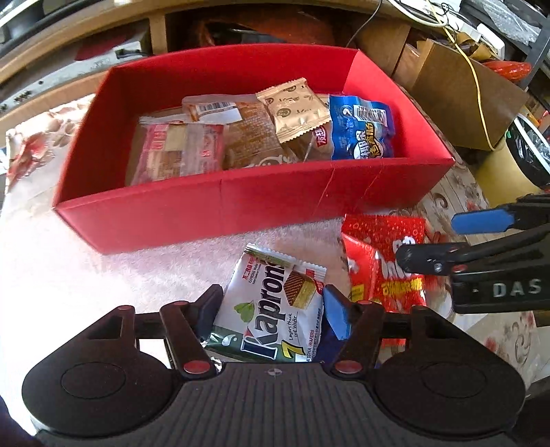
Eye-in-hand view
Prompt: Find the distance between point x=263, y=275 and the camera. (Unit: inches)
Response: 5.6 inches.

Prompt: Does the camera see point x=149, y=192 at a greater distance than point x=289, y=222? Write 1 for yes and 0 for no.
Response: 0

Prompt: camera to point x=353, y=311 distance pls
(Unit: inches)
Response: 4.0 inches.

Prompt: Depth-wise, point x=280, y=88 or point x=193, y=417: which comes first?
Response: Point x=193, y=417.

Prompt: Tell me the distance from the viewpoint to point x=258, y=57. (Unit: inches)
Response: 8.9 inches.

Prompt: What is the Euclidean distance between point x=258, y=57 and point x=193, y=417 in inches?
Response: 11.4 inches.

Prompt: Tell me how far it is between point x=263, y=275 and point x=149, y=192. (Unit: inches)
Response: 3.0 inches.

